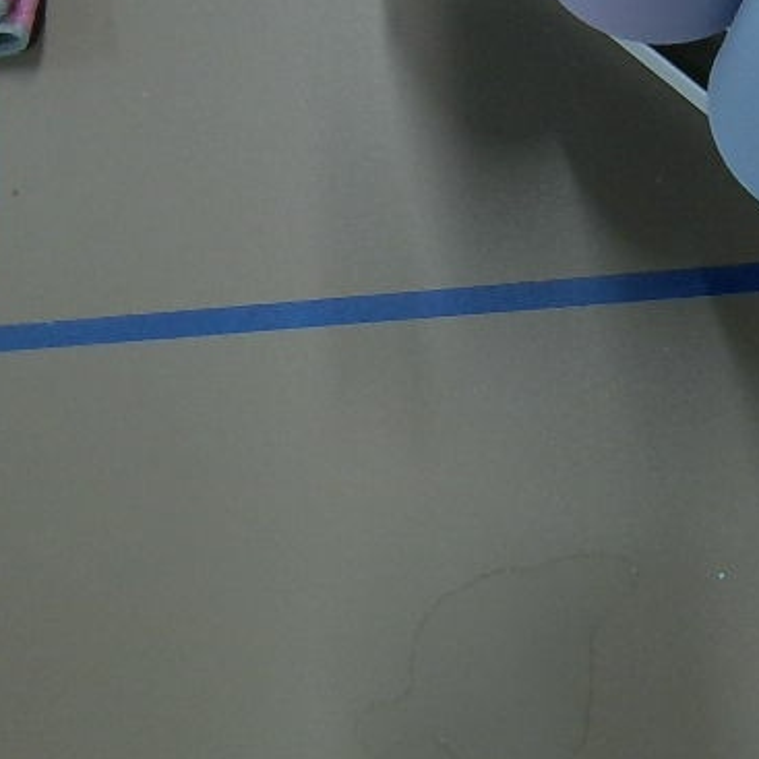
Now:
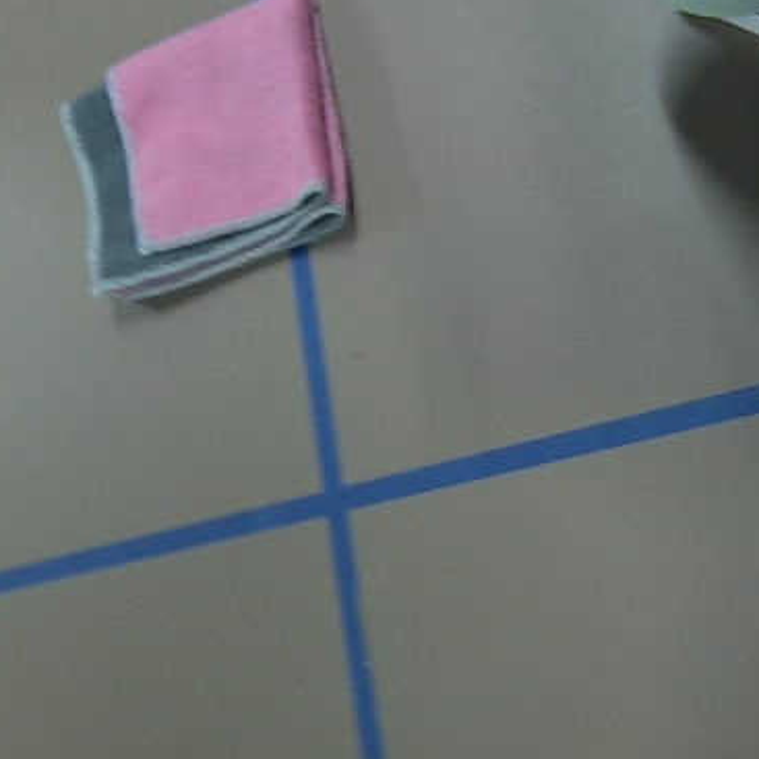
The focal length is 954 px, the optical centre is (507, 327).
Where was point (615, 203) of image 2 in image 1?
[313, 84]
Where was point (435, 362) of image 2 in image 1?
[96, 214]
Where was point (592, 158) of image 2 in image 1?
[300, 33]
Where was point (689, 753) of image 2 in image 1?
[271, 640]
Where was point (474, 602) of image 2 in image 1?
[87, 467]
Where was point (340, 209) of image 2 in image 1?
[20, 32]
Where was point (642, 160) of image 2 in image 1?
[348, 45]
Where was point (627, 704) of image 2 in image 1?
[221, 586]
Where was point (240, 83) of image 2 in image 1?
out of view
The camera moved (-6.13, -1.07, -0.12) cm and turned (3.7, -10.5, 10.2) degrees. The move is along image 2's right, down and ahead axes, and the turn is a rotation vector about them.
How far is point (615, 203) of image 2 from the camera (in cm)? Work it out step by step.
In image 1: (313, 84)
Lens distortion: small
Corrected for the turn = (313, 84) rotated by (-3.7, 10.5, -10.2) degrees = (458, 175)
Shift in x = 458 - 615 = -157 px
Pixels from centre = 458 - 507 = -49 px
Depth = (focal length * move right - pixels from centre * move ahead) / shift = (954 * (-6.13) - (-49) * (-0.12)) / (-157) = (-5848.02 - 5.88) / (-157) = -5853.9 / (-157) = 37.3 cm
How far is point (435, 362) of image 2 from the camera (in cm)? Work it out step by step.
In image 1: (96, 214)
Lens distortion: small
Corrected for the turn = (96, 214) rotated by (-3.7, 10.5, -10.2) degrees = (283, 336)
Shift in x = 283 - 435 = -152 px
Pixels from centre = 283 - 507 = -224 px
Depth = (focal length * move right - pixels from centre * move ahead) / shift = (954 * (-6.13) - (-224) * (-0.12)) / (-152) = (-5848.02 - 26.88) / (-152) = -5874.9 / (-152) = 38.7 cm
